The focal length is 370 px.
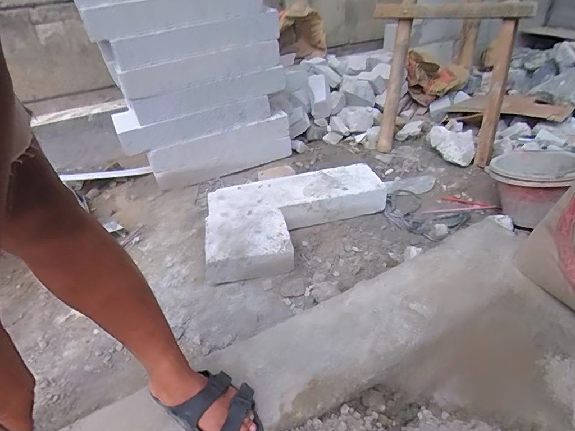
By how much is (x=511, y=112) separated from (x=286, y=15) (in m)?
1.046

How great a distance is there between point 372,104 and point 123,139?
107.6 centimetres

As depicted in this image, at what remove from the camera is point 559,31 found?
161.9 cm

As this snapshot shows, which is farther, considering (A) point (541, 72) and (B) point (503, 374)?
(A) point (541, 72)

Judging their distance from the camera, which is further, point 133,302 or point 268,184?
point 268,184

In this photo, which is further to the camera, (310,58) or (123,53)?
(310,58)

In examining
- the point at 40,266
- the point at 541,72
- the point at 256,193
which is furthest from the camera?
the point at 541,72

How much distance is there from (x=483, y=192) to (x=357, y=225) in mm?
479

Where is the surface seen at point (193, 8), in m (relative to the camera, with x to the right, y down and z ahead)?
(-0.295, -0.650, 1.176)

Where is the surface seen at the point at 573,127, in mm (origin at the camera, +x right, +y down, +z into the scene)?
(1010, -310, 1322)

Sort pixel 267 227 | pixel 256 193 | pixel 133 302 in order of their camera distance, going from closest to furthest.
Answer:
1. pixel 133 302
2. pixel 267 227
3. pixel 256 193

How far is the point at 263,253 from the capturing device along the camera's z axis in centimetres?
103.4

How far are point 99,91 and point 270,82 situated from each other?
1001mm

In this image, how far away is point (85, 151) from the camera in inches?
66.24

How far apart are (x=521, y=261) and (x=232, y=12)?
3.697 ft

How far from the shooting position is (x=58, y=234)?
52.6 centimetres

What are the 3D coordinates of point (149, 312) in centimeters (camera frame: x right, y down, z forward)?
(-22.6, 15.9, 61.4)

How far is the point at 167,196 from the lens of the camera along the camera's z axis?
1516 millimetres

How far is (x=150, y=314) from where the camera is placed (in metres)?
0.614

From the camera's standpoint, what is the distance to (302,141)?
5.627 feet

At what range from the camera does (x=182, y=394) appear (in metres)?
0.627

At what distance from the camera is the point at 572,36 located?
1.568 metres

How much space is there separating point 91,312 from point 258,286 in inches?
20.81
